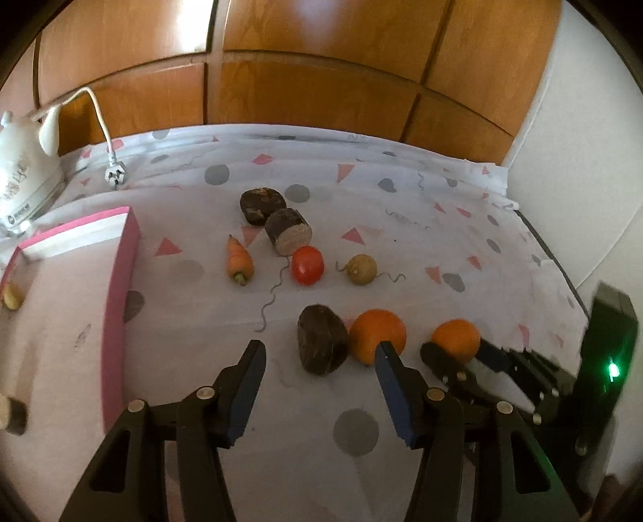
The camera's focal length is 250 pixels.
camera range to the pink tray @ (121, 281) (inches):
5
the point at (367, 75) depth beyond the point at (228, 452) (inches):
8
viewer distance to the point at (274, 121) (inches):
14
the pink tray @ (121, 281)–the point at (228, 452) distance (inches):
5
the point at (268, 251) vs the point at (279, 69) closest:
point at (268, 251)
